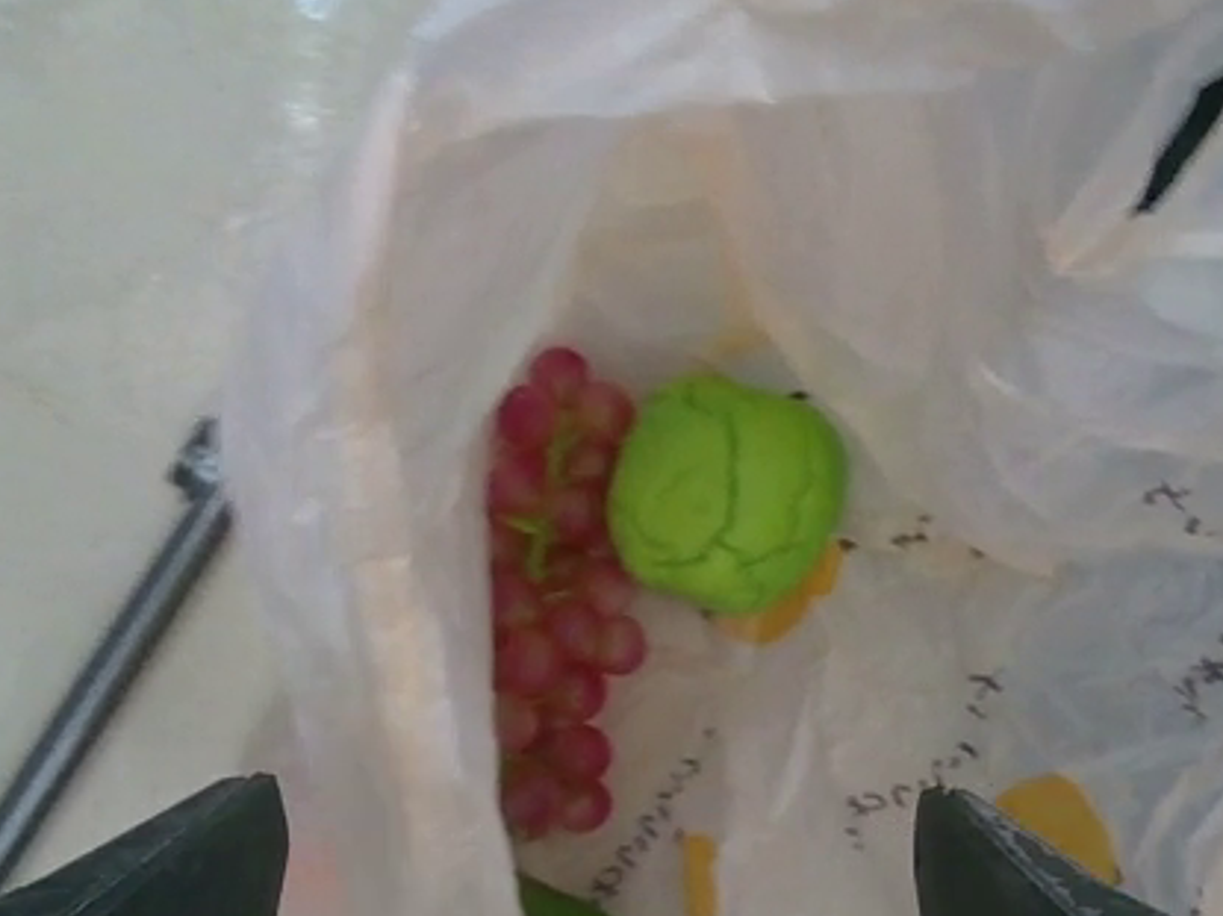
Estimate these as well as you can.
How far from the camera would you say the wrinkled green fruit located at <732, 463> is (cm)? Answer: 34.0 centimetres.
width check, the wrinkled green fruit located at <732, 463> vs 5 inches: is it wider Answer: No.
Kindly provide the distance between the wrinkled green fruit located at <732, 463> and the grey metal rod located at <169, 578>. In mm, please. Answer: 159 millimetres.
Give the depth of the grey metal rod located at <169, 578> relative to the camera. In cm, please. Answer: 35.1 centimetres.
